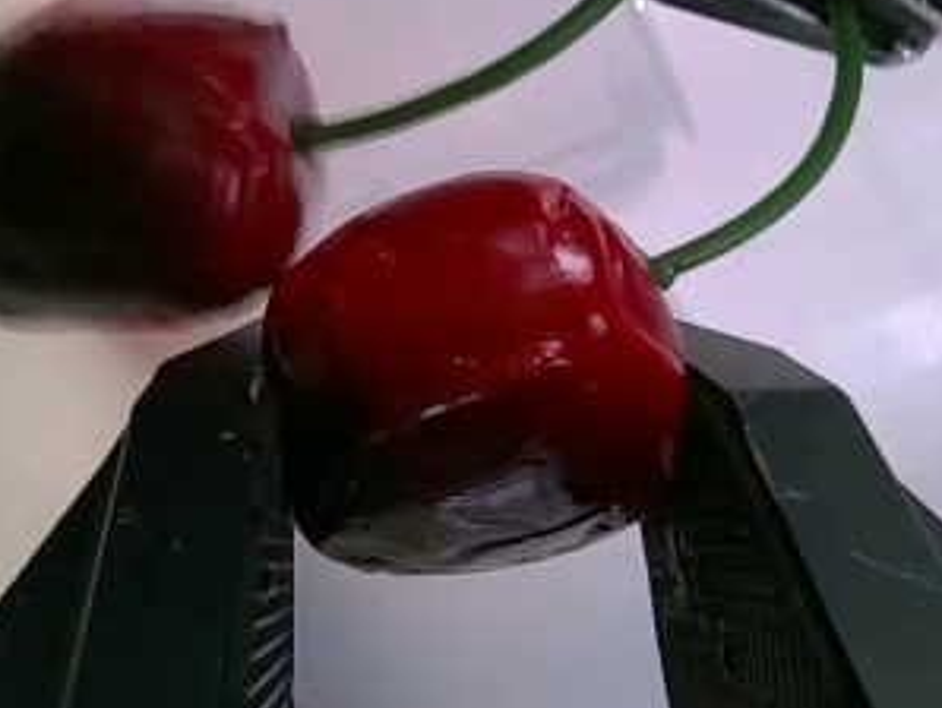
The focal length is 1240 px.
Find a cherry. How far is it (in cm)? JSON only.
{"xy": [475, 355], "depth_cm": 7.4}
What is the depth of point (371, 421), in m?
0.08
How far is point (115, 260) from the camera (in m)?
0.09
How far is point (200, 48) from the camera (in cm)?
8.9
